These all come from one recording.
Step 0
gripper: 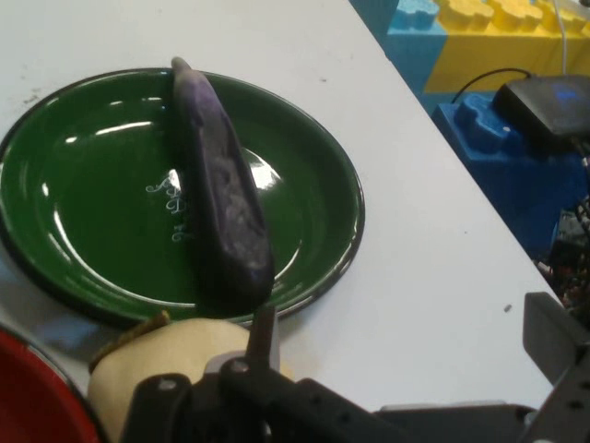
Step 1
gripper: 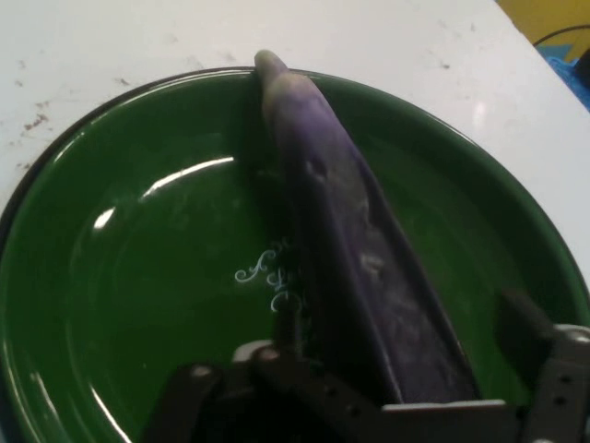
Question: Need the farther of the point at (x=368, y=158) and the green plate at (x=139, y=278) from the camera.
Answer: point at (x=368, y=158)

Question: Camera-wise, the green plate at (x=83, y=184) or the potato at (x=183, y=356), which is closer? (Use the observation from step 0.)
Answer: potato

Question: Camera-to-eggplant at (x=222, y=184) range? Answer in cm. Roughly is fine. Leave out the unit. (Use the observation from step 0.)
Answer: 34

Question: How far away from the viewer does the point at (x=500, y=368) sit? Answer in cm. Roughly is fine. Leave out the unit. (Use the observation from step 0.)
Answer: 34

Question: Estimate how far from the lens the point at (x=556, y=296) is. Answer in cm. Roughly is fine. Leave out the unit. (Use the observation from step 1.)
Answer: 23

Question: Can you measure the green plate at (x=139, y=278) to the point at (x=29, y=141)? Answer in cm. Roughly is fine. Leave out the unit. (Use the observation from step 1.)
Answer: 9

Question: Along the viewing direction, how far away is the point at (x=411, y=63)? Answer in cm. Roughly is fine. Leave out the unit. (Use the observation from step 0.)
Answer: 123

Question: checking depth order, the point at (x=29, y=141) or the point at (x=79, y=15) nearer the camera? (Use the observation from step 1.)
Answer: point at (x=29, y=141)

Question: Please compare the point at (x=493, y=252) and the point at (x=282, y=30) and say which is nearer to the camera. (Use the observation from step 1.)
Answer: point at (x=493, y=252)

